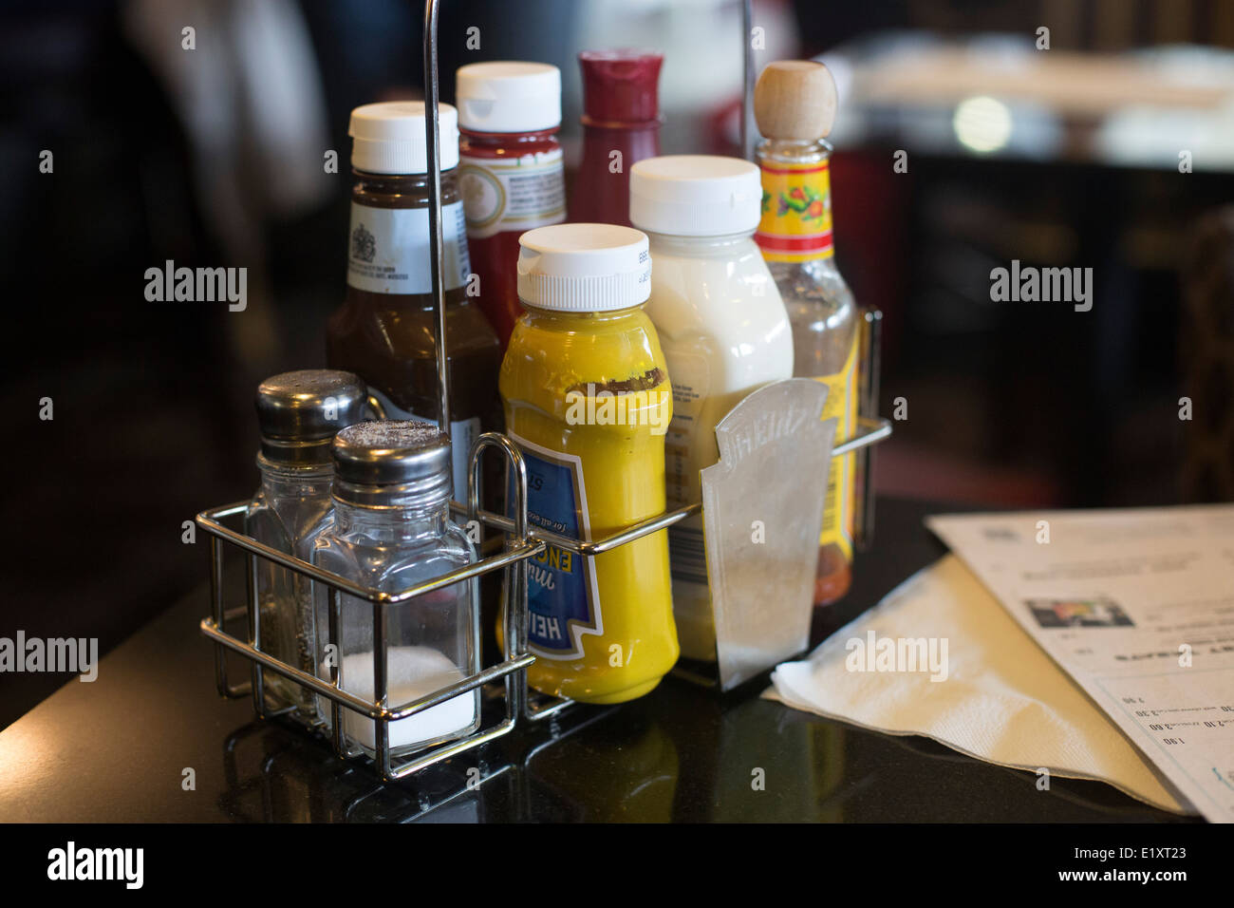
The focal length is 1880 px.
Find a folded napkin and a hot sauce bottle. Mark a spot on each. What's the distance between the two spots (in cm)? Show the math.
Folded napkin: pixel (967, 685), depth ≈ 64.4 cm
Hot sauce bottle: pixel (810, 275), depth ≈ 67.1 cm
Gap in the image plane ≈ 15.2 cm
Depth gap = 67.1 - 64.4 = 2.7 cm
Straight-line distance = √(gap in the image plane² + depth gap²) = √(15.2² + 2.7²) = 15.4 cm
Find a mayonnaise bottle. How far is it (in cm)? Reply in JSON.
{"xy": [703, 336], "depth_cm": 61.9}
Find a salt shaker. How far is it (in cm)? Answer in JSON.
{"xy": [294, 508], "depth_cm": 59.6}
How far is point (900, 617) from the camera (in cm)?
69.2
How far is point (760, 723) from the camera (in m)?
0.625
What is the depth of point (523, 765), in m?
0.601
